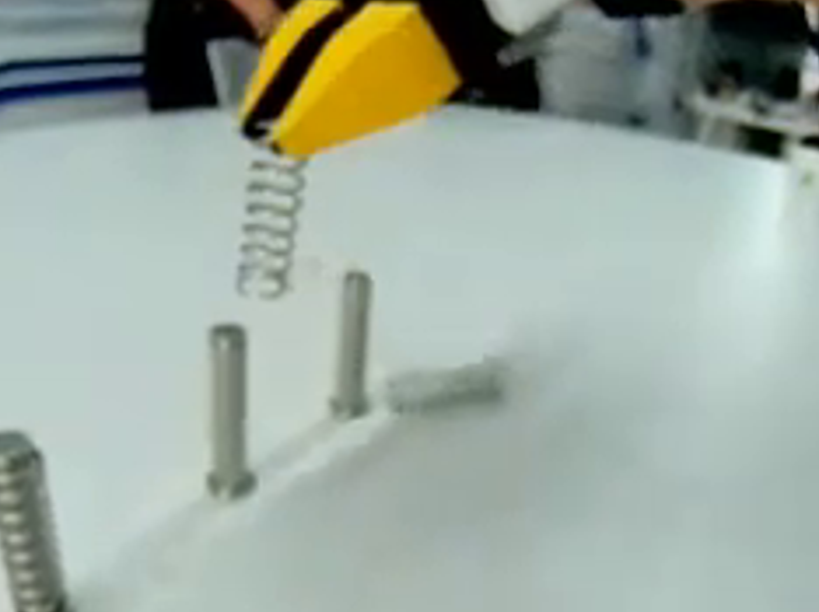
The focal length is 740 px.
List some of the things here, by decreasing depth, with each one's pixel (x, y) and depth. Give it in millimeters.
metal peg: [351, 389]; 294 mm
metal peg: [229, 347]; 223 mm

